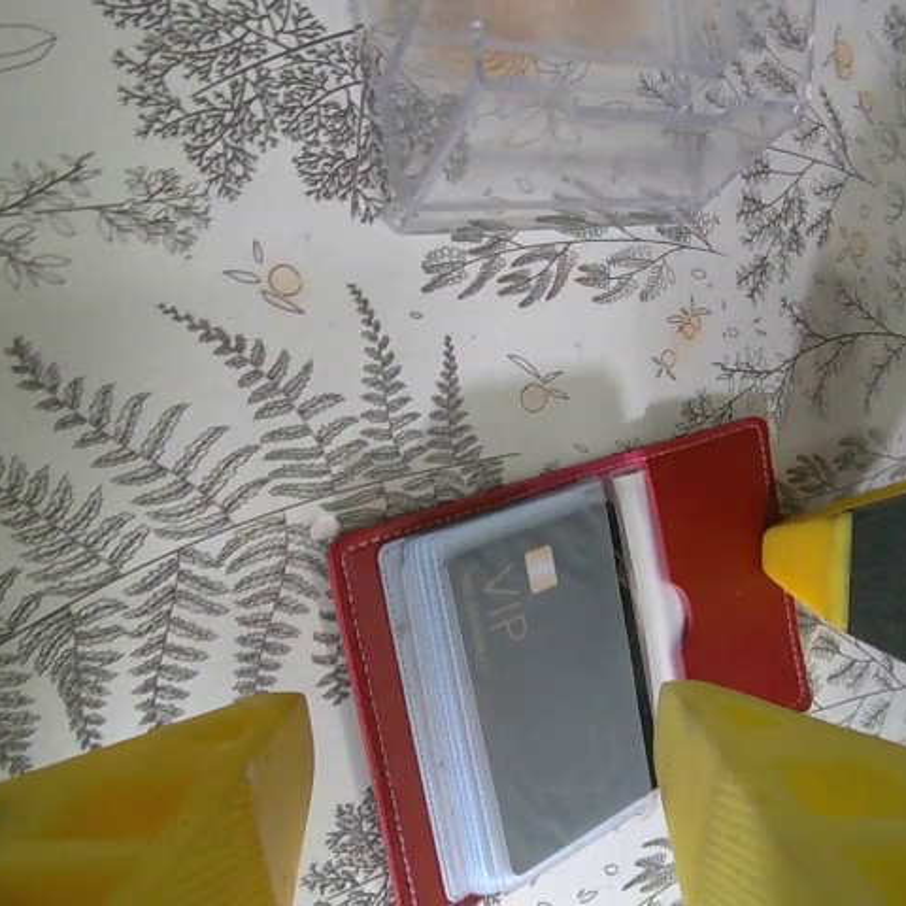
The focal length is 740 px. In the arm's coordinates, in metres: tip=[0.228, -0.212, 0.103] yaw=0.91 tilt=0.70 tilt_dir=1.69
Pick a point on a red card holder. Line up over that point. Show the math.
Red card holder: pixel (710, 480)
Going straight down, the gripper lands at: (284, 611)
Gap right in the image ~ 0.134 m
Gap up in the image ~ 0.028 m
Image right, in the arm's axes = (cos(yaw), sin(yaw)) = (cos(0.91), sin(0.91)) = (0.614, 0.790)
Image up, in the arm's axes = (-sin(yaw), cos(yaw)) = (-0.790, 0.614)
Move = gap right * image right + gap up * image up = 0.134 * (0.614, 0.790) + 0.028 * (-0.790, 0.614) = (0.060, 0.123) m
Goal = tip + move = (0.228, -0.212) + (0.060, 0.123) = (0.288, -0.089) m
Distance to move = sqrt(0.060**2 + 0.123**2) = 0.137 m
Lined up to begin with (within 0.02 m)? 0.137 >= 0.02, so no
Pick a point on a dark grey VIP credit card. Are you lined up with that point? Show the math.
Dark grey VIP credit card: pixel (542, 603)
Going straight down, the gripper lands at: (284, 611)
Gap right in the image ~ 0.064 m
Gap up in the image ~ -0.002 m
Image right, in the arm's axes = (cos(yaw), sin(yaw)) = (cos(0.91), sin(0.91)) = (0.614, 0.790)
Image up, in the arm's axes = (-sin(yaw), cos(yaw)) = (-0.790, 0.614)
Move = gap right * image right + gap up * image up = 0.064 * (0.614, 0.790) + (-0.002) * (-0.790, 0.614) = (0.041, 0.049) m
Goal = tip + move = (0.228, -0.212) + (0.041, 0.049) = (0.269, -0.163) m
Distance to move = sqrt(0.041**2 + 0.049**2) = 0.064 m
Lined up (within 0.02 m)? 0.064 >= 0.02, so no
